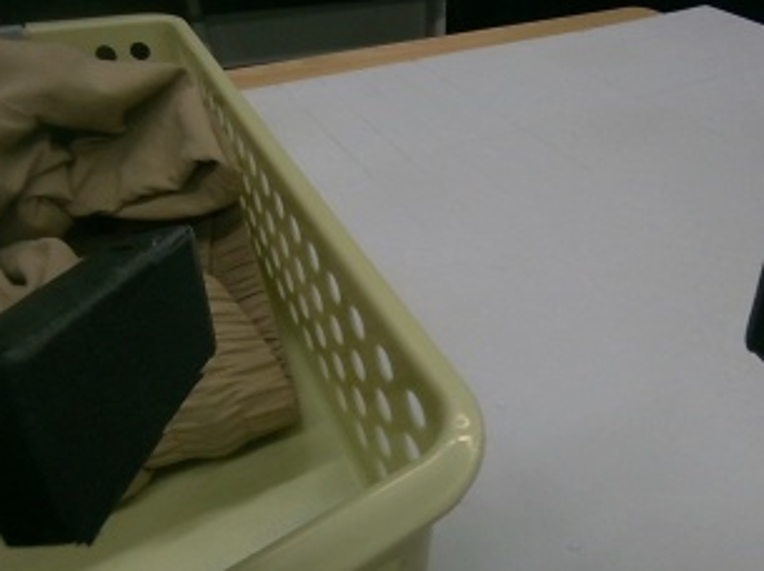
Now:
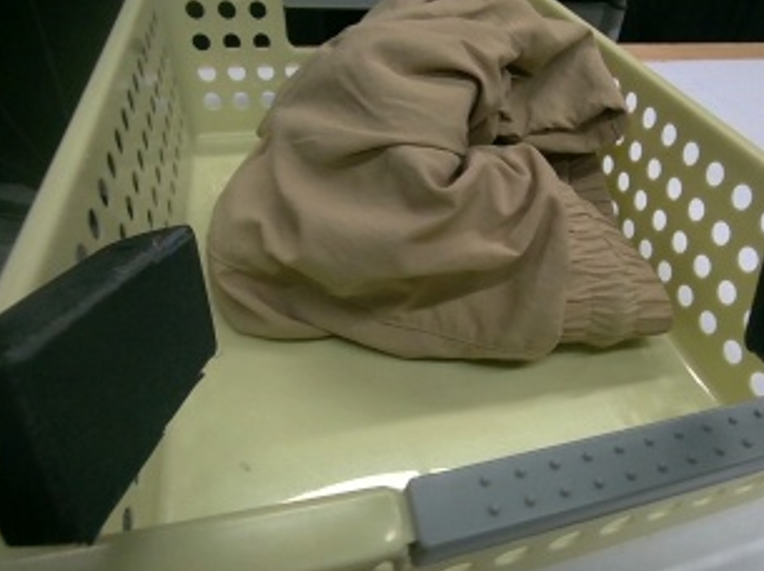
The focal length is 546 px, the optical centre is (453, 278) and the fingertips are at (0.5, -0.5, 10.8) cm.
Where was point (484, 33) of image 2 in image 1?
out of view
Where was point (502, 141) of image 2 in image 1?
[86, 223]
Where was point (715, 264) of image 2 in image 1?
[341, 327]
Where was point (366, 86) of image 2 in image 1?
out of view
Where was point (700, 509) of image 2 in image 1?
out of view
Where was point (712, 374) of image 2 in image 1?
[358, 457]
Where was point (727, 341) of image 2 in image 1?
[355, 422]
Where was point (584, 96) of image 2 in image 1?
[179, 149]
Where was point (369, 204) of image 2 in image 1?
out of view
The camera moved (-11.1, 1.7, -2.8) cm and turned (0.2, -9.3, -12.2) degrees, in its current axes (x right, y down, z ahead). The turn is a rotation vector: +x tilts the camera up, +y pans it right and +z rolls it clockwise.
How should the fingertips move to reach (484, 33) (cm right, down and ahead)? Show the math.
In image 1: out of view, so can't triangulate
Depth by eye ~ 19.5 cm
Right of the camera = (x - centre x) * depth / focal length = (484 - 453) * 19.5 / 546 = 1.1 cm
Down from the camera = (y - centre y) * depth / focal length = (33 - 278) * 19.5 / 546 = -8.8 cm
Offset = (right, down, depth) - fingertips = (1.1, -8.8, 19.5) - (0.5, -0.5, 10.8) = (0.6, -8.3, 8.7) cm
Would the fingertips close on that exact spot? no
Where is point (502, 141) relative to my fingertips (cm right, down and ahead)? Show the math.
In image 1: (86, 223)
Lens distortion: small
Without the rotation = (86, 223) rotated by (-0.2, 9.3, 12.2) degrees = (220, 169)
Shift in x = 220 - 502 = -282 px
Pixels from centre = 220 - 453 = -233 px
Depth = (focal length * move right - pixels from centre * move ahead) / shift = (546 * (-11.1) - (-233) * (-2.8)) / (-282) = (-6060.6 - 652.4) / (-282) = -6713 / (-282) = 23.8 cm
Right of the camera = (x - centre x) * depth / focal length = (502 - 453) * 23.8 / 546 = 2.1 cm
Down from the camera = (y - centre y) * depth / focal length = (141 - 278) * 23.8 / 546 = -6.0 cm
Offset = (right, down, depth) - fingertips = (2.1, -6.0, 23.8) - (0.5, -0.5, 10.8) = (1.6, -5.5, 13.0) cm
Would the fingertips close on that exact spot? no
